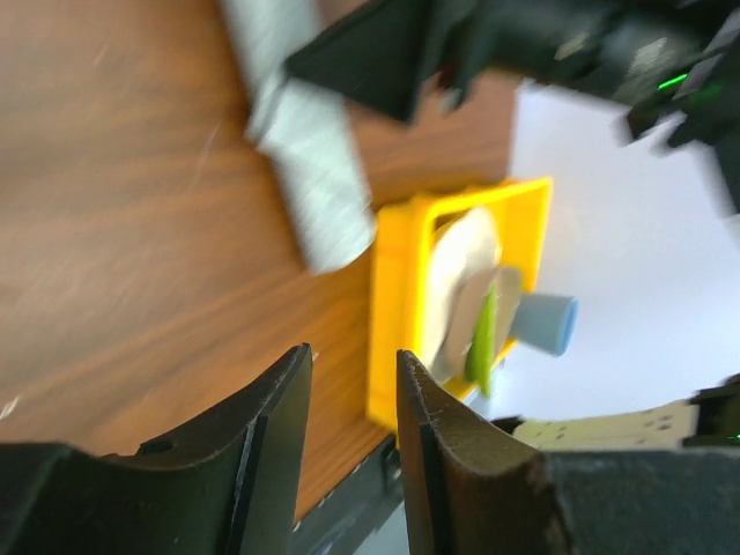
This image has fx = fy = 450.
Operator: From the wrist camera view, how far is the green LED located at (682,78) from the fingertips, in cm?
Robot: Approximately 21.5 centimetres
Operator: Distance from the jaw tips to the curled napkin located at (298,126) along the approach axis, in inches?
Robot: Approximately 6.6 inches
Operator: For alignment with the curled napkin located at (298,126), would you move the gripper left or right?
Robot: Left
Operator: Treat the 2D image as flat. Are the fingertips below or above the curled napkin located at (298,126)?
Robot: Below
